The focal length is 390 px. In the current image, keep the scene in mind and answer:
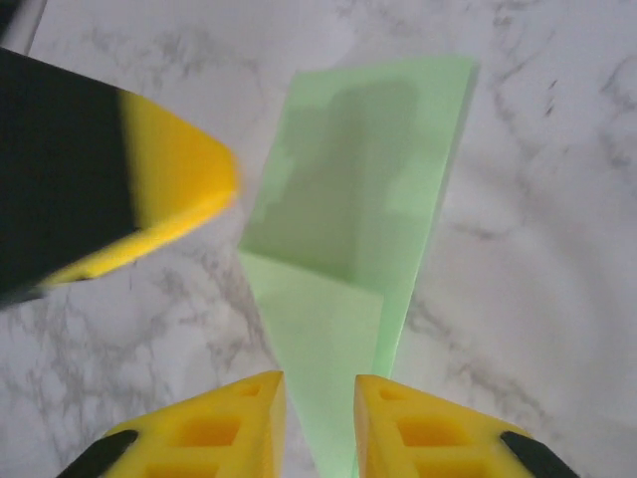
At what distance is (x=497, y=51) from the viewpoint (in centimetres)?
15.4

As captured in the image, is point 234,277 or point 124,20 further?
point 124,20

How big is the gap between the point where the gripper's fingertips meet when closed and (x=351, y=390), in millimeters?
74

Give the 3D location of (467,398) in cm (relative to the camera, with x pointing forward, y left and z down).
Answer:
(13.7, -5.2, 5.5)

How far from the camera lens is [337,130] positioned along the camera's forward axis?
19.0 centimetres

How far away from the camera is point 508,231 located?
140 mm

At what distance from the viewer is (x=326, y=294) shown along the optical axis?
17.6 centimetres

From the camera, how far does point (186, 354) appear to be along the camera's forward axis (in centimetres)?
22.0

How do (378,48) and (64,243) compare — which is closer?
(64,243)

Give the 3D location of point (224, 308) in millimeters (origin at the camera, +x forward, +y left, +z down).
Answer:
(210, 50, 35)

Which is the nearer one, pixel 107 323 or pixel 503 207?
pixel 503 207

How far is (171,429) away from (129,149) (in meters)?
0.067

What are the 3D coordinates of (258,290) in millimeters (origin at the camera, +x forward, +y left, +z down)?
(199, 30, 24)

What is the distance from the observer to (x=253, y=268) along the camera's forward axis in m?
0.204

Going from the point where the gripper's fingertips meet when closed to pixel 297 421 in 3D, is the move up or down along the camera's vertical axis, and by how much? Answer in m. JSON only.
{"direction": "down", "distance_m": 0.043}

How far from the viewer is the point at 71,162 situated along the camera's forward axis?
92 millimetres

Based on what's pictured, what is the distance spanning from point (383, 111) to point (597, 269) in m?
0.105

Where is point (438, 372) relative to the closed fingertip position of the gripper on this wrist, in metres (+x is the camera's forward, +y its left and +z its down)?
(0.051, -0.044, 0.012)

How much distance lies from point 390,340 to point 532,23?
134mm

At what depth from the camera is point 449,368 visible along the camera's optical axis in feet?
0.466

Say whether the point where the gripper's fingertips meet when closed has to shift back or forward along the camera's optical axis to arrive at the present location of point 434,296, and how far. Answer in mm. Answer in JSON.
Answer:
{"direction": "forward", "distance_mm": 57}

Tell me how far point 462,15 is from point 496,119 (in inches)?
2.07

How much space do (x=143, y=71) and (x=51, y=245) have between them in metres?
0.268

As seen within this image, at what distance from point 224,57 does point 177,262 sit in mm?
135

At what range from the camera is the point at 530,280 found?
13.3 centimetres

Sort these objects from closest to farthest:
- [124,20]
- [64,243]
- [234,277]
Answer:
[64,243] → [234,277] → [124,20]

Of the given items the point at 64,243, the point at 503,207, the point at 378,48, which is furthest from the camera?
the point at 378,48
